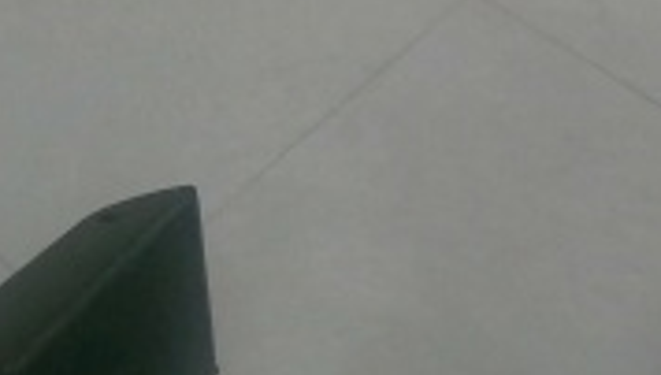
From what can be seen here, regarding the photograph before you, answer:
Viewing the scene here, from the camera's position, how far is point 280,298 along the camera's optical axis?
0.422 feet

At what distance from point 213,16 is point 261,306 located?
6.3 centimetres

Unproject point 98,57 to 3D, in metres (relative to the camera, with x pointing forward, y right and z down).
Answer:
(0.161, -0.042, -0.024)

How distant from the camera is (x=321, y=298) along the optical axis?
12.7 centimetres

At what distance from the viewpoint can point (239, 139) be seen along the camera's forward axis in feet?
0.48

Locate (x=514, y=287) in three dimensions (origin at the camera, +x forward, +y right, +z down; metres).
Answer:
(0.123, 0.029, 0.016)

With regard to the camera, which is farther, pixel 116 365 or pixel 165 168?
pixel 165 168

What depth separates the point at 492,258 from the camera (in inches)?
4.97

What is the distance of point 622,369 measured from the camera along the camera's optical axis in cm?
11.3

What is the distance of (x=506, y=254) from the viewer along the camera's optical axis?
126 mm

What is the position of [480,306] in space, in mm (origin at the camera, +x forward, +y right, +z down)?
(122, 23, 18)

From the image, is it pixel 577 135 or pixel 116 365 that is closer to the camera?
pixel 116 365

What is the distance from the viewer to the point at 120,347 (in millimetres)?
78

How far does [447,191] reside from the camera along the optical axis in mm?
134

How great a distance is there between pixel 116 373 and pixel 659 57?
11.1cm

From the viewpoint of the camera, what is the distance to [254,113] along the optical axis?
0.486ft

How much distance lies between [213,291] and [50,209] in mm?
33

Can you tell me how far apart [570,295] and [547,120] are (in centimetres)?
3.3

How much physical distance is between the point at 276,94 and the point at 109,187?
3.2 centimetres

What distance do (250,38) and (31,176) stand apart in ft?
0.15
